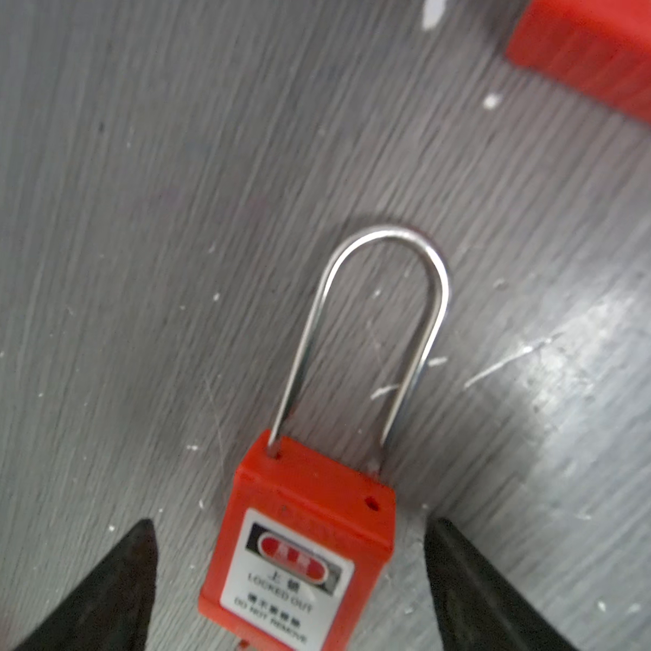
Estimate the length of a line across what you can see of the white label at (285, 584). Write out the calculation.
Actual span ≈ 2.7 cm
Opposite edges: (232, 557), (336, 611)
Span in the image = √((336 − 232)² + (611 − 557)²) = 117 px
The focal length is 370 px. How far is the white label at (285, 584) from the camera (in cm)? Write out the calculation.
Depth = focal length × actual span / span in the image = 370 × 2.7 / 117 = 8.5 cm
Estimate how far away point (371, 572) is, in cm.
8.2
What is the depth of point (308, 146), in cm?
8.5
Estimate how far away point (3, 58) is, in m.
0.103
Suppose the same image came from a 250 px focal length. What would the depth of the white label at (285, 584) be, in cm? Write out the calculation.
Depth = focal length × actual span / span in the image = 250 × 2.7 / 117 = 5.8 cm
